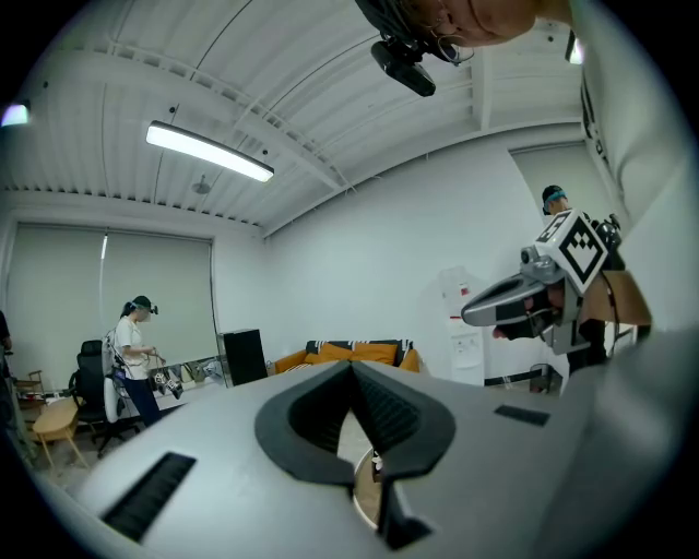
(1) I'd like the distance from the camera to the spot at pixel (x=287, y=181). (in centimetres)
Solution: Approximately 205.7 centimetres.
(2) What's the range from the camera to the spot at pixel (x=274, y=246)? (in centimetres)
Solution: Approximately 317.2 centimetres.
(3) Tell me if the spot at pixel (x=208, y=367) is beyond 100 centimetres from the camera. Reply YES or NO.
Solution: YES
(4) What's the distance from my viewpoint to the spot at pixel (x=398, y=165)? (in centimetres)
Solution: 190.6 centimetres or so.
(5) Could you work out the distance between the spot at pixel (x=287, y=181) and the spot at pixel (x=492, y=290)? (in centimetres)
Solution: Roughly 257.1 centimetres.
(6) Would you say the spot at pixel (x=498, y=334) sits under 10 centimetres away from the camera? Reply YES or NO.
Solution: NO
